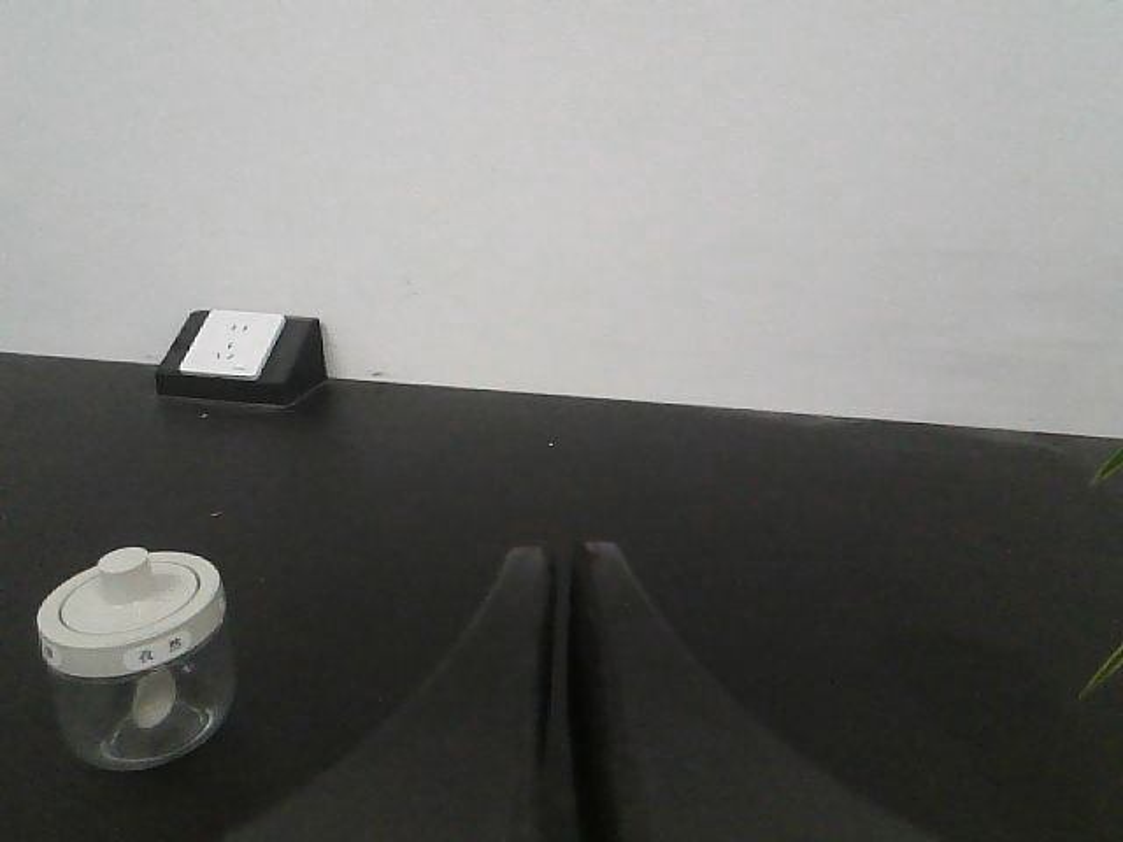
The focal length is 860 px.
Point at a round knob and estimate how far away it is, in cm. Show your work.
Pixel: (127, 569)
Edge pixels: (119, 549), (131, 600)
Span in pixels = √((131 - 119)² + (600 - 549)²) = 52 px
Physical span ≈ 2.6 cm
Depth = focal length × physical span / span in pixels = 860 × 2.6 / 52 = 43.0 cm
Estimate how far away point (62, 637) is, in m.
0.388
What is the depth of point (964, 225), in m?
0.780
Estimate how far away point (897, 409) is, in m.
0.852
